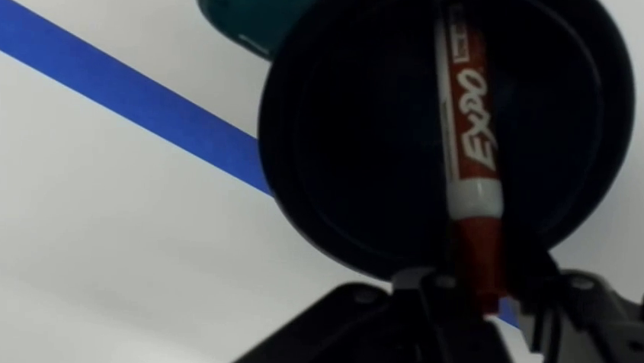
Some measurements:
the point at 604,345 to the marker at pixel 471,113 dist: 8.4 centimetres
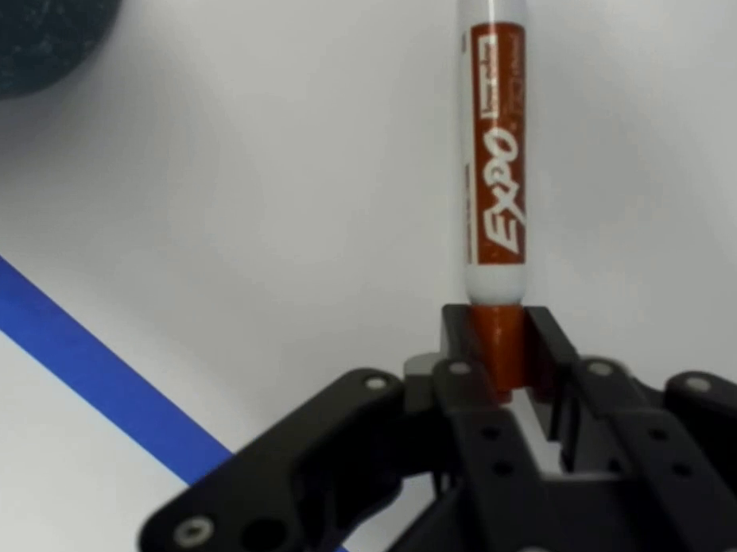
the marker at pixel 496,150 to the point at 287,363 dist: 10.5 centimetres
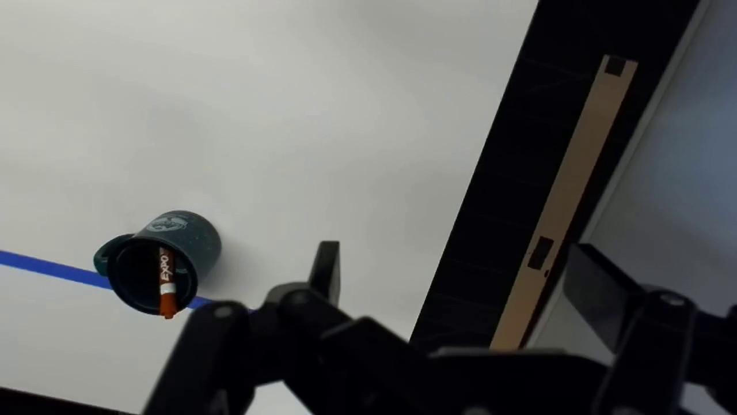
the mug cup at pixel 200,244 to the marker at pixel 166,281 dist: 5.5 centimetres
